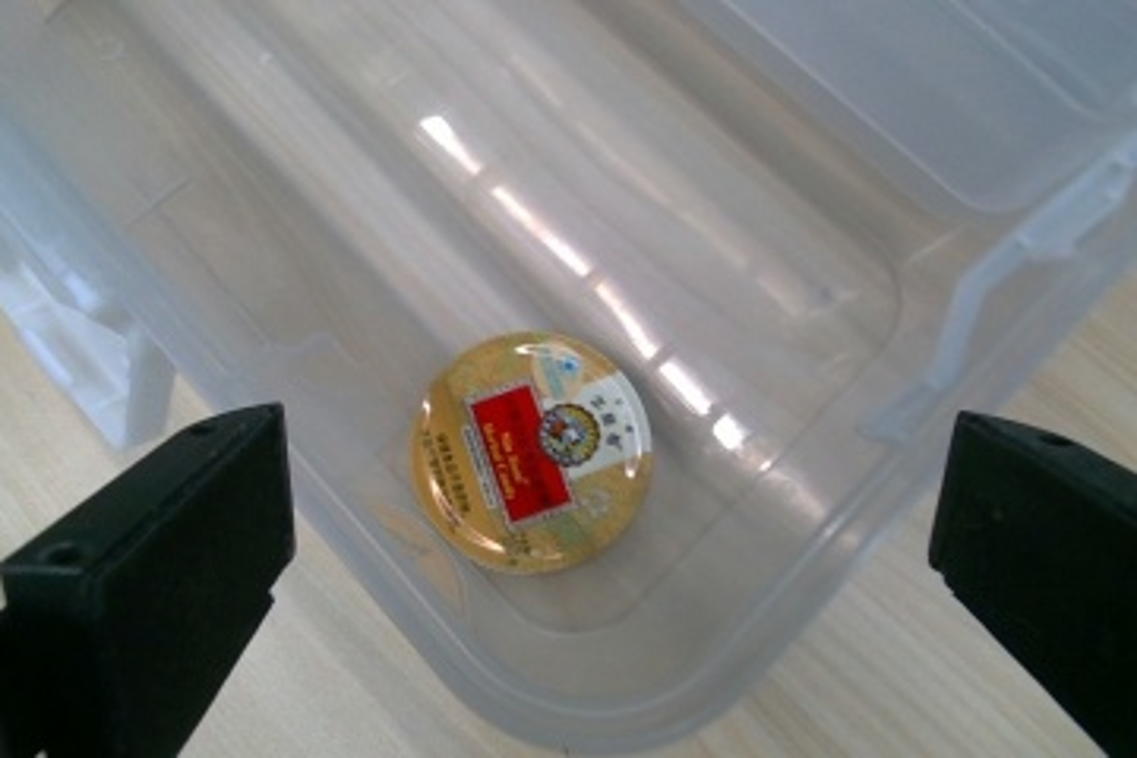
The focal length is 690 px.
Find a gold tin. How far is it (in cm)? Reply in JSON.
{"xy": [535, 453], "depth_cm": 19.7}
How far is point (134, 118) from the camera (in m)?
0.250
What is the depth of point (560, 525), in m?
0.193
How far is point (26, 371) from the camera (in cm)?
22.6
